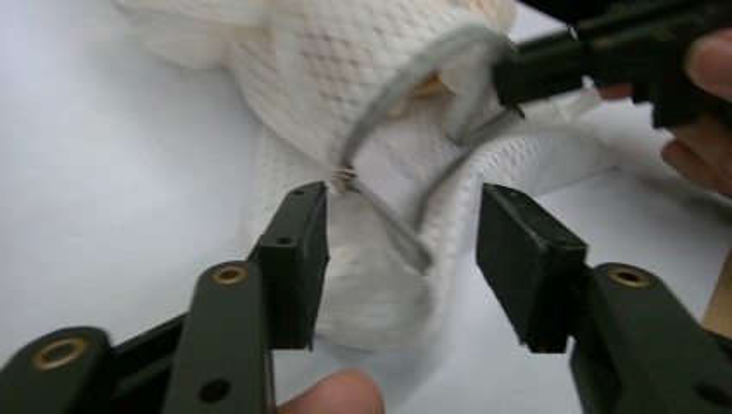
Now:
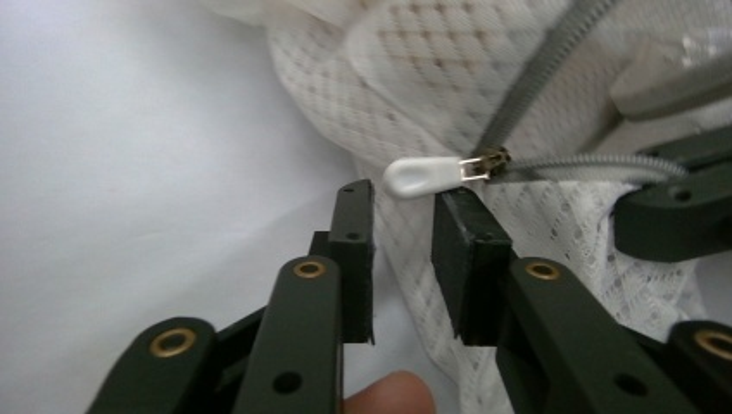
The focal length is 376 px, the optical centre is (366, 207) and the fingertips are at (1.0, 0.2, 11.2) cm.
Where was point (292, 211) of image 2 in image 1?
[232, 221]
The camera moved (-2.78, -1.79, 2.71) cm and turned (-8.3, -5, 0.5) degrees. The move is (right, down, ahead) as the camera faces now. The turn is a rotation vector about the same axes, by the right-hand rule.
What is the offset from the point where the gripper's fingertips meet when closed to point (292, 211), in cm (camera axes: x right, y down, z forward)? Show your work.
Match in image 1: (232, 221)
Lens distortion: small
Corrected for the turn = (232, 221) rotated by (8.3, 5, -0.5) degrees = (267, 168)
Shift in y = 168 - 211 = -43 px
Pixels from centre = 168 - 207 = -39 px
Depth = (focal length × move down - pixels from centre × move ahead) / shift = (376 × (-1.79) - (-39) × 2.71) / (-43) = (-673.04 - (-105.69)) / (-43) = -567.35 / (-43) = 13.2 cm
Right of the camera = (x - centre x) × depth / focal length = (292 - 366) × 13.2 / 376 = -2.6 cm
Down from the camera = (y - centre y) × depth / focal length = (211 - 207) × 13.2 / 376 = 0.1 cm
Offset = (right, down, depth) - fingertips = (-2.6, 0.1, 13.2) - (1.0, 0.2, 11.2) = (-3.6, -0.1, 2.0) cm
Would closing now pinch that exact spot? no
